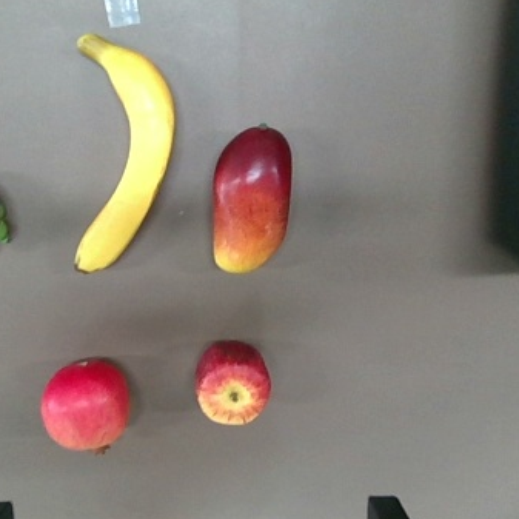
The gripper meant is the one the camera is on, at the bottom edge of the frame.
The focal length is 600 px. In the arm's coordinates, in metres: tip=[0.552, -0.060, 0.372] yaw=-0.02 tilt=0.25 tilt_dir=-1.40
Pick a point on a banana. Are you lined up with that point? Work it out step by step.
Banana: at (140, 87)
Spot straight below the gripper: (198, 215)
Offset right in the picture ≈ -0.040 m
Offset up in the picture ≈ 0.108 m
Picture right, in the arm's axes = (cos(yaw), sin(yaw)) = (cos(-0.02), sin(-0.02)) = (1.000, -0.020)
Picture up, in the arm's axes = (-sin(yaw), cos(yaw)) = (0.020, 1.000)
Move = offset right * picture right + offset up * picture up = -0.040 * (1.000, -0.020) + 0.108 * (0.020, 1.000) = (-0.038, 0.109) m
New position = tip + move = (0.552, -0.060) + (-0.038, 0.109) = (0.514, 0.049) m
Distance to move = sqrt((-0.038)^2 + 0.109^2) = 0.115 m
Lined up (within 0.02 m)? 0.115 >= 0.02, so no
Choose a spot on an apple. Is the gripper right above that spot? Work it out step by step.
Apple: at (233, 384)
Spot straight below the gripper: (198, 215)
Offset right in the picture ≈ 0.025 m
Offset up in the picture ≈ -0.132 m
Picture right, in the arm's axes = (cos(yaw), sin(yaw)) = (cos(-0.02), sin(-0.02)) = (1.000, -0.020)
Picture up, in the arm's axes = (-sin(yaw), cos(yaw)) = (0.020, 1.000)
Move = offset right * picture right + offset up * picture up = 0.025 * (1.000, -0.020) + (-0.132) * (0.020, 1.000) = (0.022, -0.133) m
New position = tip + move = (0.552, -0.060) + (0.022, -0.133) = (0.574, -0.193) m
Distance to move = sqrt(0.022^2 + (-0.133)^2) = 0.135 m
Lined up (within 0.02 m)? 0.135 >= 0.02, so no
